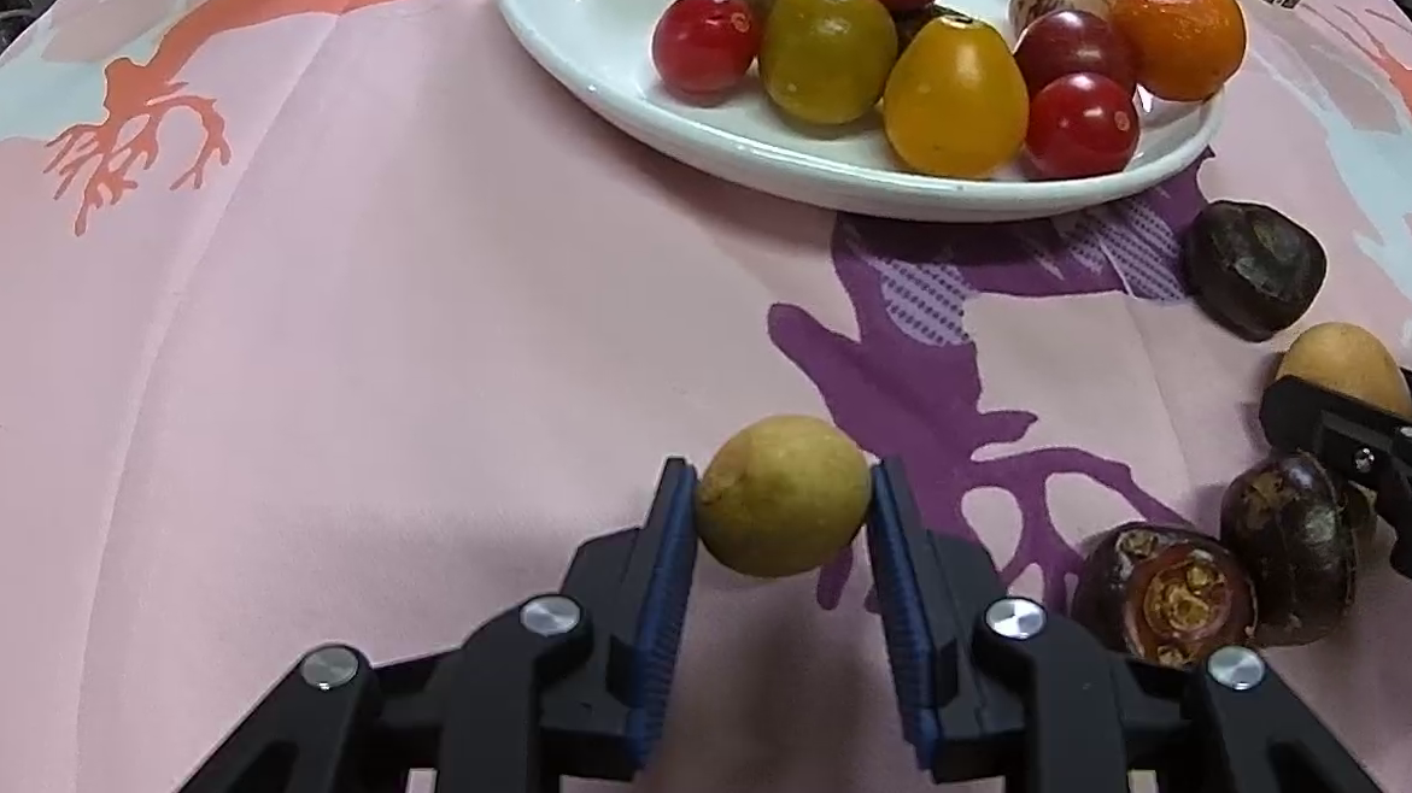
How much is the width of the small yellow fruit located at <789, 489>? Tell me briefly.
The small yellow fruit located at <789, 489>: about 2.7 centimeters.
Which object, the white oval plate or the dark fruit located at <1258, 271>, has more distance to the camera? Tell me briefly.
The white oval plate is farther.
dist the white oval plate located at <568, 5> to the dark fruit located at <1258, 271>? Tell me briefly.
Just about 22.8 centimeters.
